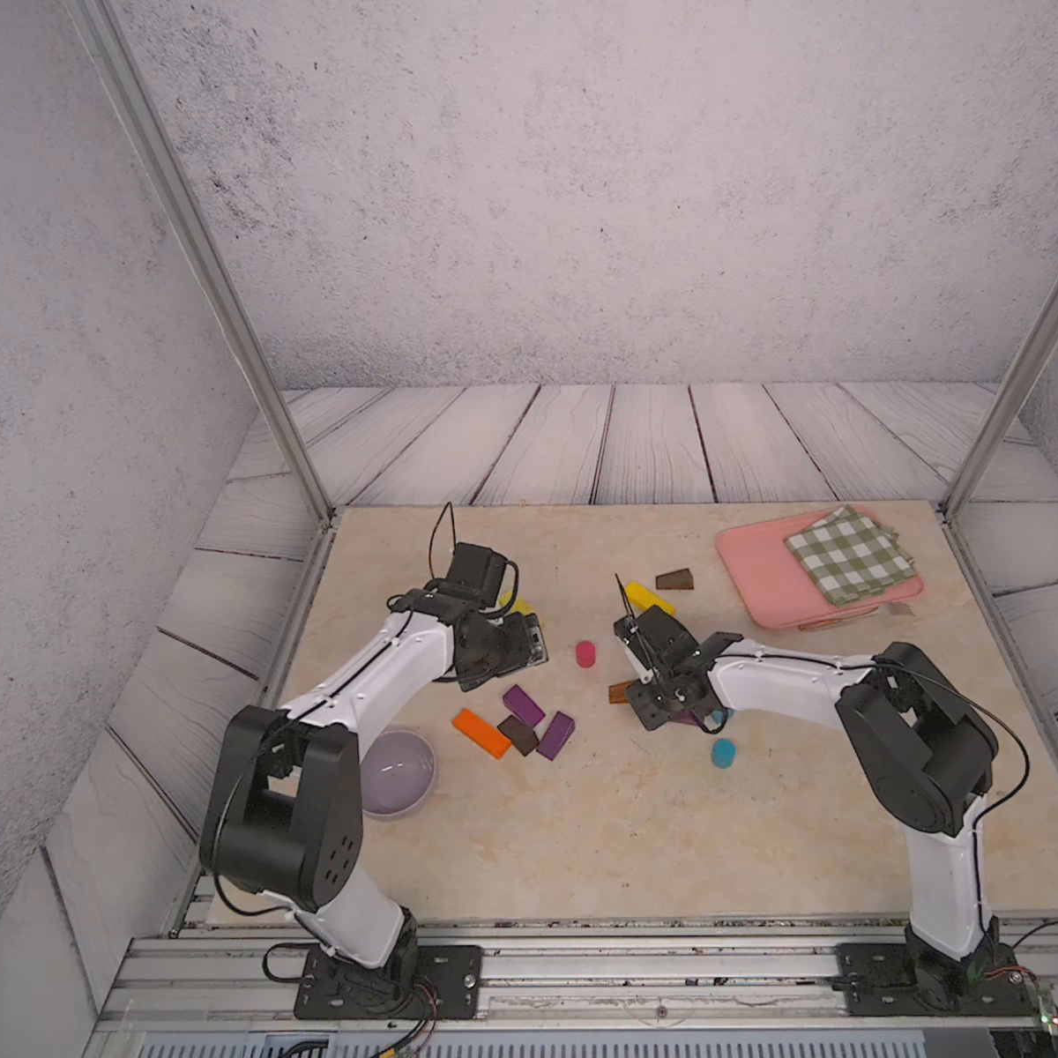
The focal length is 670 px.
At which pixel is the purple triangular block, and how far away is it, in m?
(520, 704), 0.973 m
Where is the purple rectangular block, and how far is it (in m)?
(559, 733), 0.936 m
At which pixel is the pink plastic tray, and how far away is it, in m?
(810, 570), 1.125 m
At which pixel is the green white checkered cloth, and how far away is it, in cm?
(852, 557), 113.9 cm
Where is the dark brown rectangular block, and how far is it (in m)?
(521, 737), 0.932 m
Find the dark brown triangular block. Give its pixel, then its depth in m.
(681, 580), 1.123 m
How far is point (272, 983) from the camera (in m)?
0.73
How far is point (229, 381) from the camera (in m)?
0.99
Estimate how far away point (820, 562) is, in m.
1.14
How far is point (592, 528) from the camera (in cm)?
122.5
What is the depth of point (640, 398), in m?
1.10
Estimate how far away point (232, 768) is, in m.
0.47
